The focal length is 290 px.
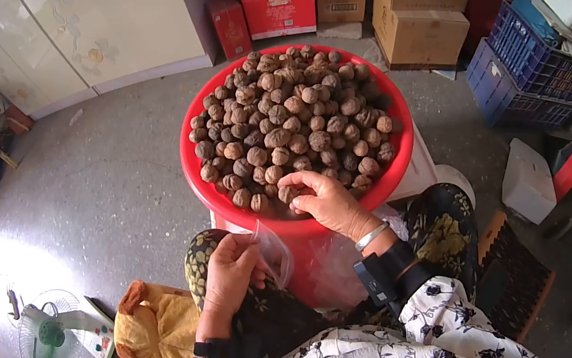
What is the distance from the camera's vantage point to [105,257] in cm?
103.3

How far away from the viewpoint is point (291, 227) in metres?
0.515

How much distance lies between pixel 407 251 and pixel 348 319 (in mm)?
188

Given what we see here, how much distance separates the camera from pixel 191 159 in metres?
0.553

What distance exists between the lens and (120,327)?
50.6cm

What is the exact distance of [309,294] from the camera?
1.728 ft

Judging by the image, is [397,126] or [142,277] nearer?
[397,126]

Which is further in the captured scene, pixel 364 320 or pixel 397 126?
pixel 397 126

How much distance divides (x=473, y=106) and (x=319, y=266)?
1139mm

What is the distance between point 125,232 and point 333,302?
952mm

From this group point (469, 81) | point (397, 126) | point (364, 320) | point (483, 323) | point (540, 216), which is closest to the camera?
point (483, 323)

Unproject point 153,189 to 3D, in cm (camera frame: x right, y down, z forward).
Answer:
(-56.3, 3.7, 112.0)

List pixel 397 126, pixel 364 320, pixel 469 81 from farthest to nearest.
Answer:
pixel 469 81, pixel 397 126, pixel 364 320

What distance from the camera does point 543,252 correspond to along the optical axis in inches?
30.49

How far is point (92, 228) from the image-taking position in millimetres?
1121

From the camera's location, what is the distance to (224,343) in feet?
1.094

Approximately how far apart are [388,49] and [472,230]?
106.1cm

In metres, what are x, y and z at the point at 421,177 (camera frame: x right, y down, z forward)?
(0.332, -0.008, 0.646)

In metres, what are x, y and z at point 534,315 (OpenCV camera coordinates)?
(0.644, 0.336, 0.458)

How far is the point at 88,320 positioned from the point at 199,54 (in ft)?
4.367

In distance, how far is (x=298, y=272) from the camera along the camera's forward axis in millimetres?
557

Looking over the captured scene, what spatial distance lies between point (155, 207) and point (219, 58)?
0.880 metres

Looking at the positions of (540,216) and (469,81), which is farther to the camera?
(469,81)
